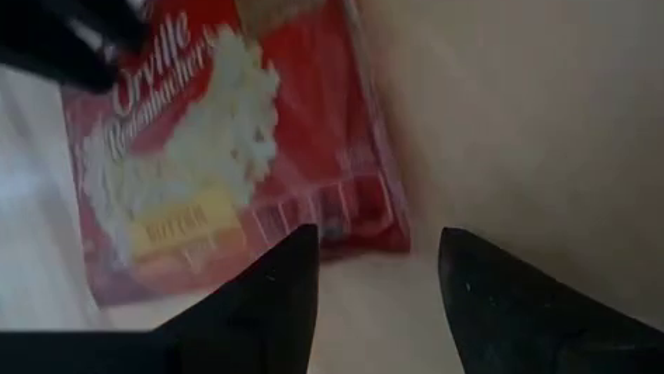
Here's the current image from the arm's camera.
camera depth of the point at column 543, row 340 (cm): 6
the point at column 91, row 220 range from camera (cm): 20
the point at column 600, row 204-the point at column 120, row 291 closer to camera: point at column 600, row 204
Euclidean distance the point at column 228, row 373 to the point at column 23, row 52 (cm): 13
